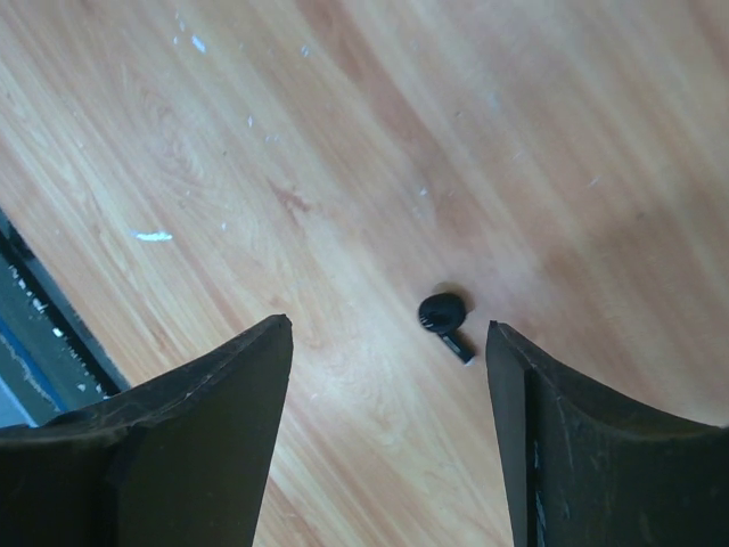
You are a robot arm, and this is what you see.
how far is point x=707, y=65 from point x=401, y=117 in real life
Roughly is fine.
4 inches
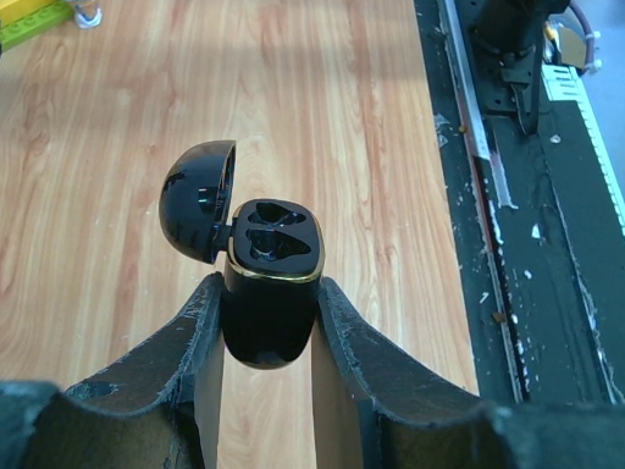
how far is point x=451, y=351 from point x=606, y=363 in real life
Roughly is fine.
5 inches
